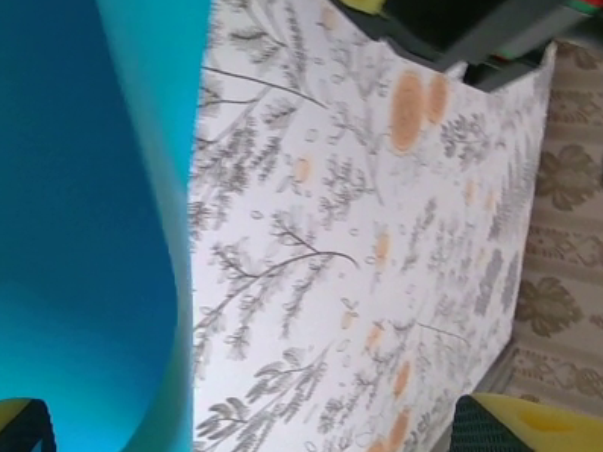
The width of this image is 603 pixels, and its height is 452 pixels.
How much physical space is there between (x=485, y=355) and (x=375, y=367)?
0.885 feet

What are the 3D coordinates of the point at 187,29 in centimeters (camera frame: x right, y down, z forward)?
(-2.9, -5.1, 14.9)

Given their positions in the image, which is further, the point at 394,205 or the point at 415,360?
the point at 415,360

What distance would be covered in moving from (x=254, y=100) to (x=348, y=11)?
0.126ft

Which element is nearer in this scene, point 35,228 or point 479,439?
point 479,439

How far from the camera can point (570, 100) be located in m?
0.59

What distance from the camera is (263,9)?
176 millimetres

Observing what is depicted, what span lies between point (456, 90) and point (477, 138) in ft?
0.22

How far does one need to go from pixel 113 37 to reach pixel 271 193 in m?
0.09

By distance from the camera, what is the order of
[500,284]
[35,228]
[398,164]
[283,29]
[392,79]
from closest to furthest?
[35,228]
[283,29]
[392,79]
[398,164]
[500,284]

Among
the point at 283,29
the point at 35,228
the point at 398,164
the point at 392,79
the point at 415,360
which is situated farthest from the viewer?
the point at 415,360

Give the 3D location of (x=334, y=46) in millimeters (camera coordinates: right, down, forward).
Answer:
(12, -66, 218)

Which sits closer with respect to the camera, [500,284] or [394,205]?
[394,205]

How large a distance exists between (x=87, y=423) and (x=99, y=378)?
0.038ft

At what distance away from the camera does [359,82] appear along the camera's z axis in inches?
9.42

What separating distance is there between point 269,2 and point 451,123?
196mm

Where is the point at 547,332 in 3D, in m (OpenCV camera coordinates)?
(0.257, 0.112, 0.654)

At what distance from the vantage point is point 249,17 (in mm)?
172

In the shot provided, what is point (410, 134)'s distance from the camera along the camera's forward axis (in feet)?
0.98

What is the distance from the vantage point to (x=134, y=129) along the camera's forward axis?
0.14 m

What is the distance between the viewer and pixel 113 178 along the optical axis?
13.3 cm

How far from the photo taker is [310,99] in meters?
0.21

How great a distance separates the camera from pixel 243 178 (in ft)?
0.61
